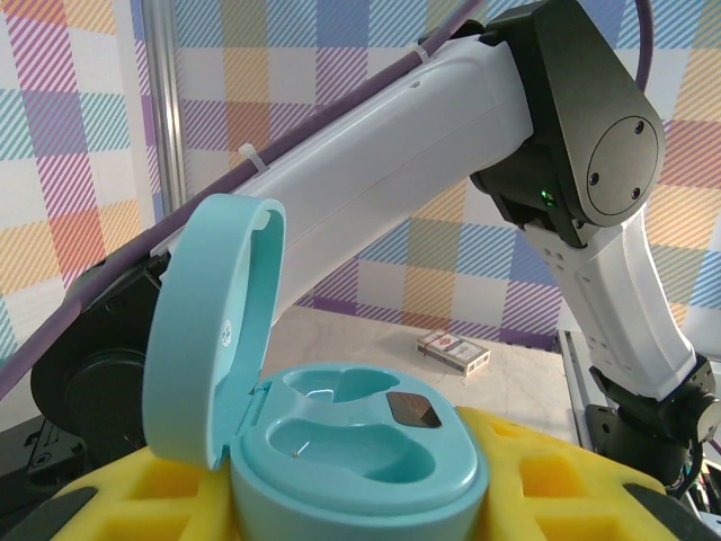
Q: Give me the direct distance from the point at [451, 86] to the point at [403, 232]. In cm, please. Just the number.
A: 58.8
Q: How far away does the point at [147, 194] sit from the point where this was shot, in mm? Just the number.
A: 830
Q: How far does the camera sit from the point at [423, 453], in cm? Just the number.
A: 6.6
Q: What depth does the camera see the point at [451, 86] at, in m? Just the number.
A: 0.185
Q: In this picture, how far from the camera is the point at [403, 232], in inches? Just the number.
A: 30.4
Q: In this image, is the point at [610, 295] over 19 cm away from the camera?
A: Yes
